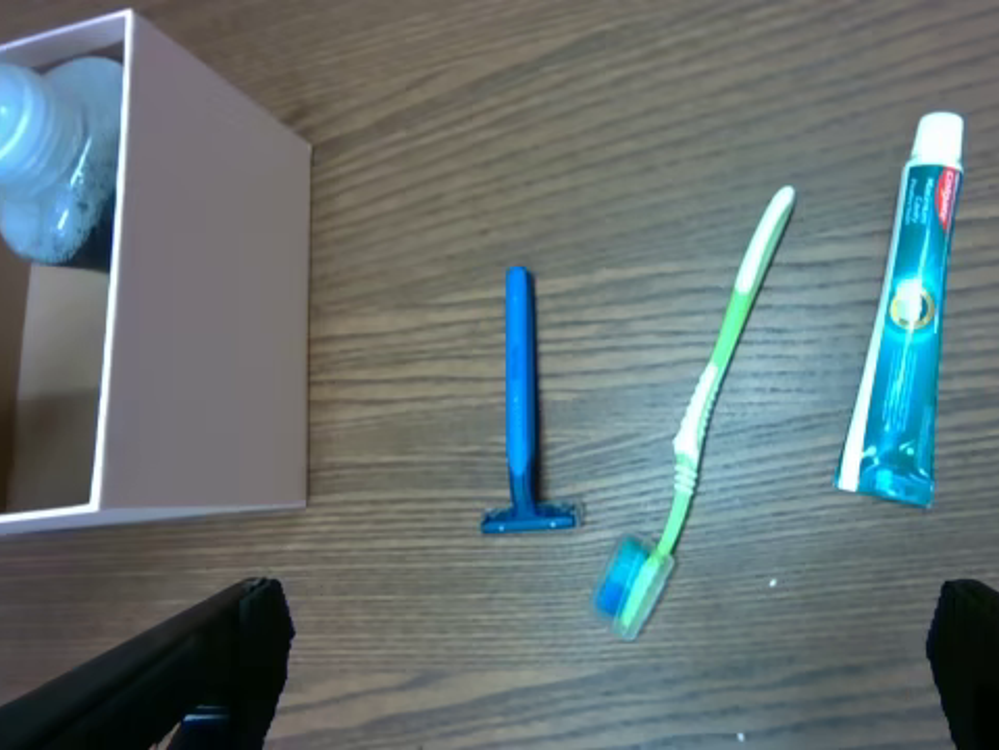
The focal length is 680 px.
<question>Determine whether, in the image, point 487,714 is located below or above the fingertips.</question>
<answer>Below</answer>
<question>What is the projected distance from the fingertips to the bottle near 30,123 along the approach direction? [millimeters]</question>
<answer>165 millimeters</answer>
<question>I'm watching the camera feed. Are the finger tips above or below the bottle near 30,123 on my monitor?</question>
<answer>Below</answer>
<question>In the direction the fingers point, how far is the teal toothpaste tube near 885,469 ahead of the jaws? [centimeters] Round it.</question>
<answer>14 centimeters</answer>
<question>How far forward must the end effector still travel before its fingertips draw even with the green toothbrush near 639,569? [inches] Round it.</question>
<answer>5 inches</answer>
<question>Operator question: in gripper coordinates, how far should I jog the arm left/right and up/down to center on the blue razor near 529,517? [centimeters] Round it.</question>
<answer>3 centimeters to the left / 10 centimeters down</answer>
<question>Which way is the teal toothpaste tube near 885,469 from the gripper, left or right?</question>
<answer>Right</answer>
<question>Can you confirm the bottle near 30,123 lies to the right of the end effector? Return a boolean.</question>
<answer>False</answer>
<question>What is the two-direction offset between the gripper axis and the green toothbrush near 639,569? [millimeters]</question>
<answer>15 millimeters to the right / 105 millimeters down</answer>
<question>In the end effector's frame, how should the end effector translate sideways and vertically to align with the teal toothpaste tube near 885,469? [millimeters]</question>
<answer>103 millimeters to the right / 62 millimeters down</answer>
